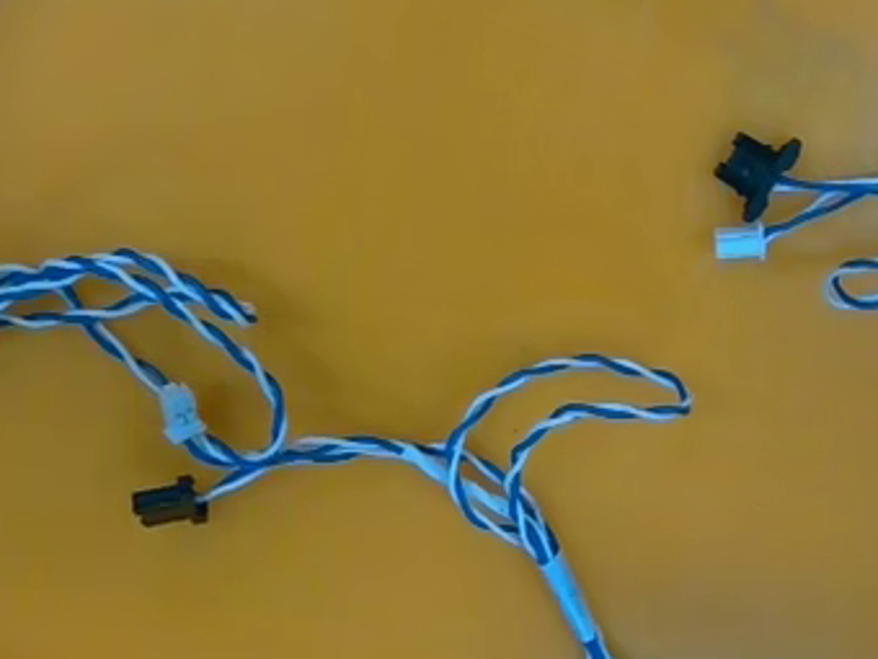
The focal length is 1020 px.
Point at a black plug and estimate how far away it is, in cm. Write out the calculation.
Pixel: (163, 497)
Endpoints: (132, 506), (201, 498)
Size in the image = sqrt((201 - 132)^2 + (506 - 498)^2) = 69 px
Actual size ≈ 1.1 cm
Depth = focal length * actual size / size in the image = 1020 * 1.1 / 69 = 16.3 cm
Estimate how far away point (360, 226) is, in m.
0.168
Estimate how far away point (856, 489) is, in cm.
18.9
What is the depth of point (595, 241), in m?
0.172
